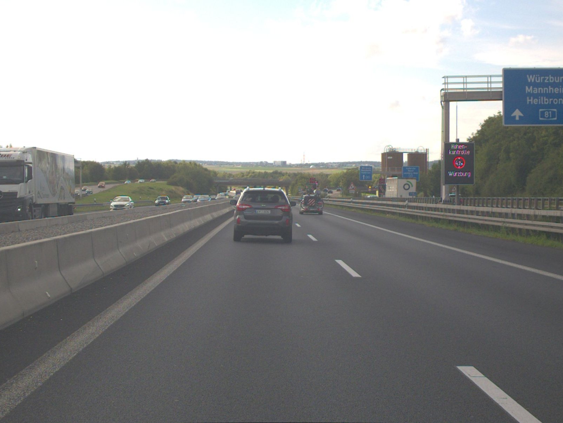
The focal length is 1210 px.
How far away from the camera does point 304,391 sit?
930cm

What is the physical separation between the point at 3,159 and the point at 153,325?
48.3 metres

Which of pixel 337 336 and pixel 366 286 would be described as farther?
pixel 366 286

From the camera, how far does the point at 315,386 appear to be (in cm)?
962

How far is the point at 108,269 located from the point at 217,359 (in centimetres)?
1020

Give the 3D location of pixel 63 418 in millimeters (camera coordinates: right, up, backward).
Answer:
(-1463, -1378, -8079)

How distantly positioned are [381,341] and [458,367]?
2.14 m

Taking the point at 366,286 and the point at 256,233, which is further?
the point at 256,233

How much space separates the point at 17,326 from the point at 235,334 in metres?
2.45

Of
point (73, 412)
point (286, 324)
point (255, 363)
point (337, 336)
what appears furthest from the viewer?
point (286, 324)

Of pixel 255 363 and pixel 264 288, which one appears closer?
pixel 255 363

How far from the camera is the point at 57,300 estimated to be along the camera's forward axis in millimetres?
15678

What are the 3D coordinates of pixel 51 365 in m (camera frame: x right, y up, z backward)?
(-2.01, -1.33, -10.52)

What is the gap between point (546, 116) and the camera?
7326cm

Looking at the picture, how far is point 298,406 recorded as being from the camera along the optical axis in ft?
28.4

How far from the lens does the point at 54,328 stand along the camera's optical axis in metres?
13.3

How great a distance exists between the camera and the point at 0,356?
11002mm

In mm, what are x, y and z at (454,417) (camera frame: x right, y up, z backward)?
(1195, -1413, -8352)

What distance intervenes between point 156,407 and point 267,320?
19.4ft

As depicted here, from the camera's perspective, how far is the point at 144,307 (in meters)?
15.7

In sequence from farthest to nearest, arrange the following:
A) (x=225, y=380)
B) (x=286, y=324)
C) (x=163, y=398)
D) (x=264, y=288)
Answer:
(x=264, y=288) > (x=286, y=324) > (x=225, y=380) > (x=163, y=398)

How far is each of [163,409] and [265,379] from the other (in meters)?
1.65

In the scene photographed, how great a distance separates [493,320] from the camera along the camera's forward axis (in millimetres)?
14737
